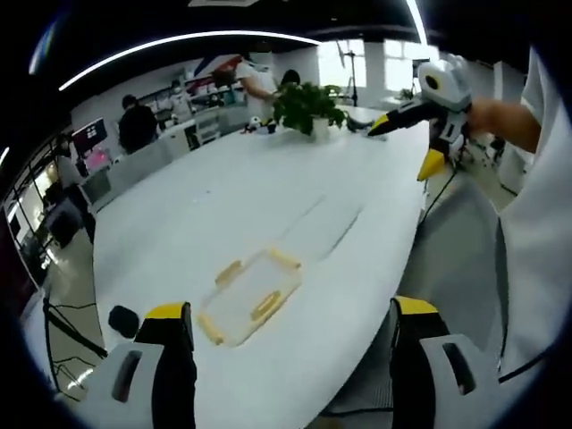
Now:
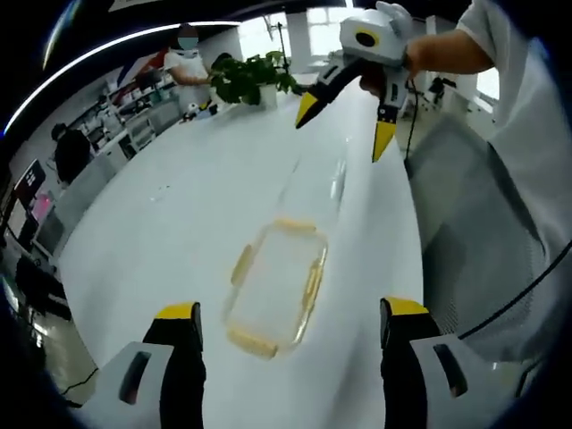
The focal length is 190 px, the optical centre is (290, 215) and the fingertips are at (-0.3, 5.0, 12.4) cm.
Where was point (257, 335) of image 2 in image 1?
[214, 325]
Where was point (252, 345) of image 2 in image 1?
[208, 330]
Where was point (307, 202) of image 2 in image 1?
[304, 241]
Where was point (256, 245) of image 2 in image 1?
[247, 263]
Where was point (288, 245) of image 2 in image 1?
[270, 271]
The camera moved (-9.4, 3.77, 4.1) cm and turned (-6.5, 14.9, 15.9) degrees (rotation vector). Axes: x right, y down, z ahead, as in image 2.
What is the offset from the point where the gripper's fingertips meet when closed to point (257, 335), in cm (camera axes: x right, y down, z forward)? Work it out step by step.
In image 1: (214, 325)
Lens distortion: too large to triangulate
Estimated depth ≈ 20.0 cm
Right of the camera ≈ -4.1 cm
Down from the camera ≈ 15.0 cm
From the fingertips = (right, down, depth) − fingertips = (-4.1, 15.0, 20.0) − (-0.3, 5.0, 12.4) = (-3.8, 10.0, 7.6) cm
Would the fingertips close on that exact spot? no
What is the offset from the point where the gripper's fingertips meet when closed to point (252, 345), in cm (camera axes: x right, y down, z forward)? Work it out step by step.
In image 1: (208, 330)
Lens distortion: too large to triangulate
Estimated depth ≈ 19.2 cm
Right of the camera ≈ -4.8 cm
Down from the camera ≈ 16.2 cm
From the fingertips = (right, down, depth) − fingertips = (-4.8, 16.2, 19.2) − (-0.3, 5.0, 12.4) = (-4.5, 11.2, 6.8) cm
Would the fingertips close on that exact spot? no
